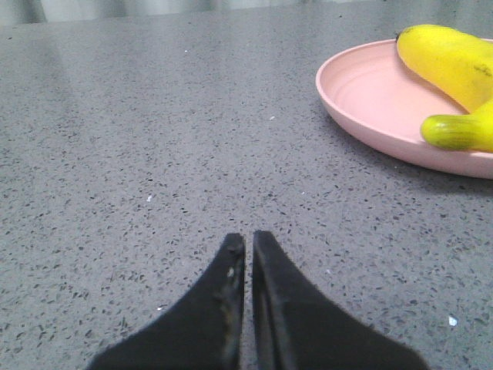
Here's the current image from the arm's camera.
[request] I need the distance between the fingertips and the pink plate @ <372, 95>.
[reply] 23.4cm
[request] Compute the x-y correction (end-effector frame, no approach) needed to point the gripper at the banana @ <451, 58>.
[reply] right: 14.6cm / up: 5.1cm
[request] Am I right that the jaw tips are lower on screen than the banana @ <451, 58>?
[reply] yes
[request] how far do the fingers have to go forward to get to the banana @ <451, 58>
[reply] 18.0cm
